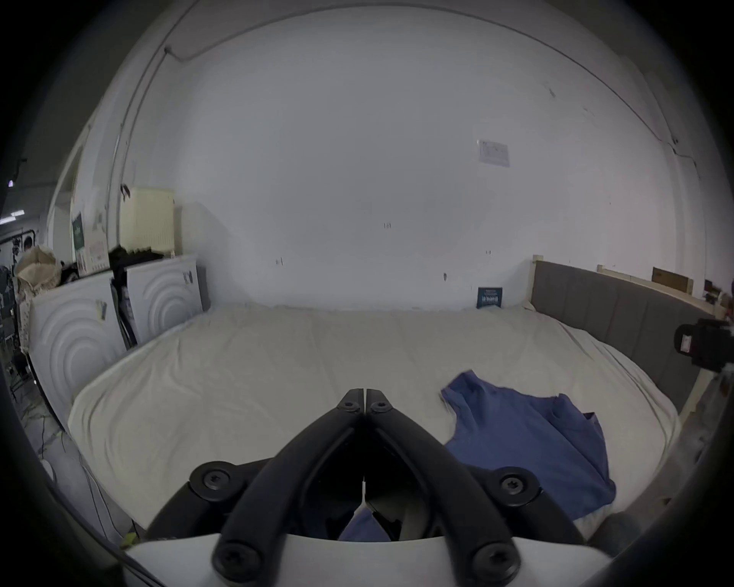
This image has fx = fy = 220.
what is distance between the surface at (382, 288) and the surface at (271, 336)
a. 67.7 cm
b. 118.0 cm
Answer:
a. 67.7 cm
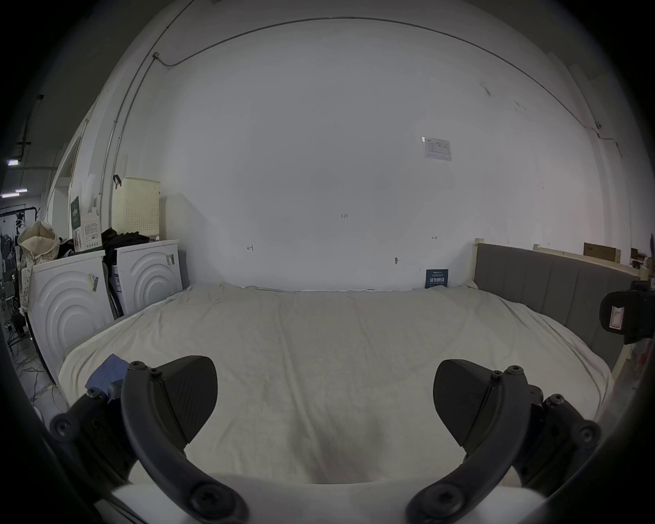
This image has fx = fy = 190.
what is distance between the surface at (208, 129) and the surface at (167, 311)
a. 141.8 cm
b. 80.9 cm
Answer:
a. 141.8 cm
